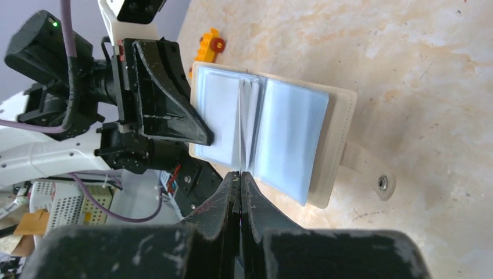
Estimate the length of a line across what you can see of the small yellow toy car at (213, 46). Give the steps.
Actual size: about 4.7 cm
Opposite edges: (200, 43), (223, 49)
Size in the image = sqrt((223 - 200)^2 + (49 - 43)^2) = 24 px
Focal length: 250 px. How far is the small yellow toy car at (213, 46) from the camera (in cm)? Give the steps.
Depth = focal length * actual size / size in the image = 250 * 4.7 / 24 = 49.0 cm
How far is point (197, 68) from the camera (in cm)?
23.9
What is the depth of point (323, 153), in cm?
19.0
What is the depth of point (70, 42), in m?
0.246
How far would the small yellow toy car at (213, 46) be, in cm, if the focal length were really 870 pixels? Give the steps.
Depth = focal length * actual size / size in the image = 870 * 4.7 / 24 = 170.4 cm
